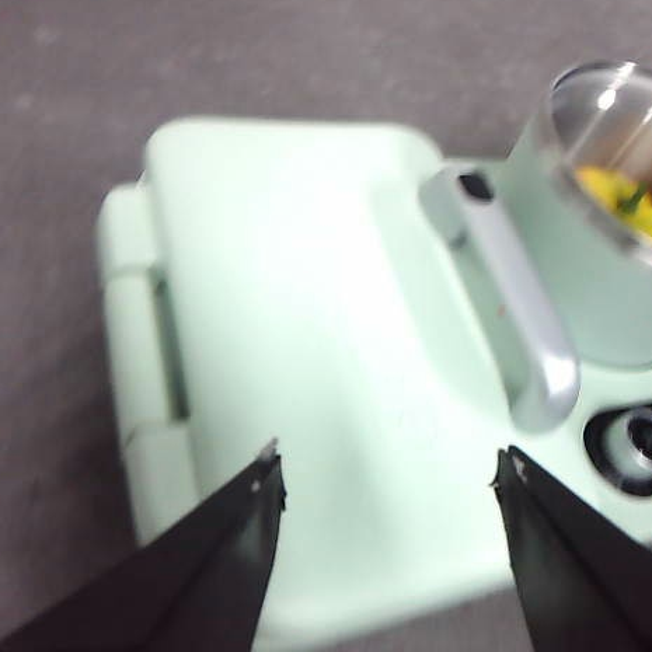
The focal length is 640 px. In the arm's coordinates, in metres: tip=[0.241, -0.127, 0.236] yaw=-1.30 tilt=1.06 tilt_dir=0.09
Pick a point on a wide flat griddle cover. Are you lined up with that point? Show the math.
Wide flat griddle cover: pixel (297, 344)
Going straight down, the gripper lands at: (287, 628)
Error right in the image: about -0.009 m
Error up in the image: about 0.109 m
Image right, in the arm's axes = (cos(yaw), sin(yaw)) = (cos(-1.30), sin(-1.30)) = (0.267, -0.964)
Image up, in the arm's axes = (-sin(yaw), cos(yaw)) = (0.964, 0.267)
Move = error right * image right + error up * image up = -0.009 * (0.267, -0.964) + 0.109 * (0.964, 0.267) = (0.103, 0.038) m
Goal = tip + move = (0.241, -0.127) + (0.103, 0.038) = (0.344, -0.089) m
Length of the move = sqrt(0.103^2 + 0.038^2) = 0.110 m
Lined up (within 0.02 m)? 0.110 >= 0.02, so no
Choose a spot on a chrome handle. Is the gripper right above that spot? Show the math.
Chrome handle: pixel (515, 317)
Going straight down, the gripper lands at: (287, 628)
Error right in the image: about 0.082 m
Error up in the image: about 0.122 m
Image right, in the arm's axes = (cos(yaw), sin(yaw)) = (cos(-1.30), sin(-1.30)) = (0.267, -0.964)
Image up, in the arm's axes = (-sin(yaw), cos(yaw)) = (0.964, 0.267)
Move = error right * image right + error up * image up = 0.082 * (0.267, -0.964) + 0.122 * (0.964, 0.267) = (0.140, -0.046) m
Goal = tip + move = (0.241, -0.127) + (0.140, -0.046) = (0.381, -0.173) m
Length of the move = sqrt(0.140^2 + (-0.046)^2) = 0.147 m
Lined up (within 0.02 m)? 0.147 >= 0.02, so no
